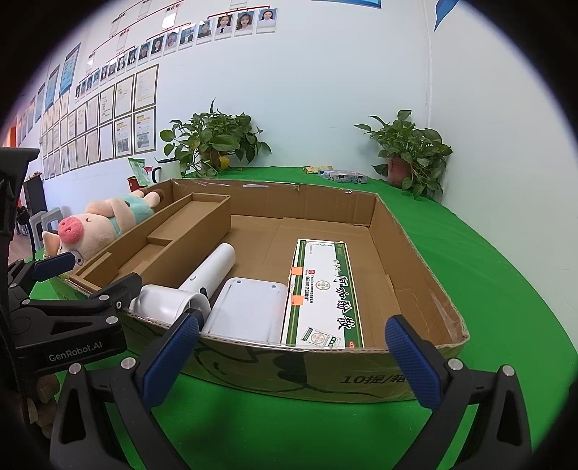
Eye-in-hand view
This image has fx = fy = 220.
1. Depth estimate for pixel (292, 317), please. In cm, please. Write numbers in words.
seventeen centimetres
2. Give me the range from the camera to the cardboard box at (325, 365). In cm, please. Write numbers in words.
eleven centimetres
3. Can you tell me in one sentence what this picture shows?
An open cardboard box holding a few white items and a green-and-white carton sits on a green surface in front of my gripper.
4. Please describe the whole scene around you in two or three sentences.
I'm looking at a green tabletop with an open brown box on it that contains several mostly white items. A pink plush toy is to the left of the box, and two leafy plants stand behind it. The white walls beyond have rows of framed papers and portrait photos on the left.
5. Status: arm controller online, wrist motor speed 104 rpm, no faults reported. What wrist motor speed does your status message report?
104 rpm
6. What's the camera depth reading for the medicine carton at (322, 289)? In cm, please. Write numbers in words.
twenty centimetres
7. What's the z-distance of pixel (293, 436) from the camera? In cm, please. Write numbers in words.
twelve centimetres
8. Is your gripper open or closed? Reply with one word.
Open
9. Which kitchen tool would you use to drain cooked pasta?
A colander
